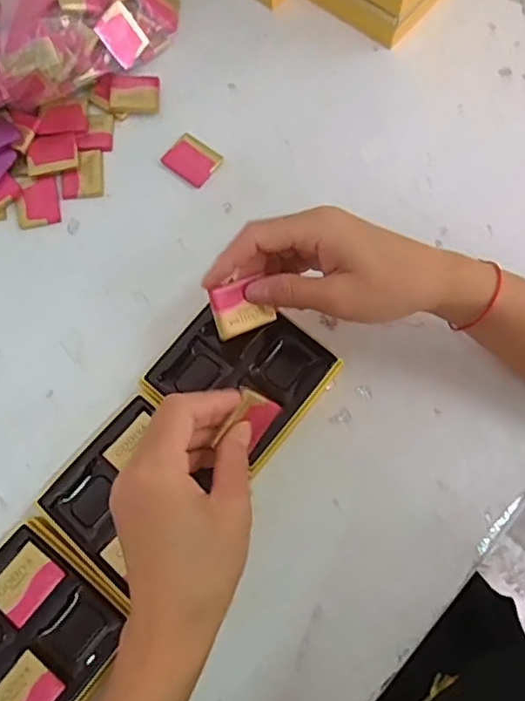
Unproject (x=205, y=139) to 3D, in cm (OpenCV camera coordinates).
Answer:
(-4.6, -16.8, 47.8)

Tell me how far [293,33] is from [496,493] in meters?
0.405

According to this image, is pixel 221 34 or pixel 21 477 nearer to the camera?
pixel 21 477

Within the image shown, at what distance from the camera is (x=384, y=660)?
360 millimetres

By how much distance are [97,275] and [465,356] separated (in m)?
0.272

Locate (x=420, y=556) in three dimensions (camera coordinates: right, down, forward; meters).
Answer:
(0.100, 0.131, 0.380)

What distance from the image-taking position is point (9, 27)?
1.414 ft

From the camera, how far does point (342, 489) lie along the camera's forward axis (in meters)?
0.393

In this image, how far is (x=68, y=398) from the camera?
417 mm

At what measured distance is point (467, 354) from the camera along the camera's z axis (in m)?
0.415

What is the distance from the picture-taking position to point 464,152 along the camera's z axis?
47.0cm

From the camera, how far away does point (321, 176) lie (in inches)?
18.42

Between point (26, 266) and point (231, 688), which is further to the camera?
point (26, 266)

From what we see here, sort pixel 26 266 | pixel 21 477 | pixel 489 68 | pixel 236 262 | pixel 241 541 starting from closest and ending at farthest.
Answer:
pixel 241 541 < pixel 236 262 < pixel 21 477 < pixel 26 266 < pixel 489 68

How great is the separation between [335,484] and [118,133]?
0.322 metres

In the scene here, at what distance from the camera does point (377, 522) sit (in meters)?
0.387

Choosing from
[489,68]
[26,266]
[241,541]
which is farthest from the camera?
[489,68]

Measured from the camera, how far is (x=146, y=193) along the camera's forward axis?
18.13 inches

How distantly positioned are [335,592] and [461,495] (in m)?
0.104

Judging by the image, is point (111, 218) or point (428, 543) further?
point (111, 218)

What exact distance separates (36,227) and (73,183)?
4.5 centimetres

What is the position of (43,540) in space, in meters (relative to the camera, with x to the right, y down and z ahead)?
(-0.133, 0.115, 0.355)

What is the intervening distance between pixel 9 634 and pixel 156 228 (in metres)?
0.288
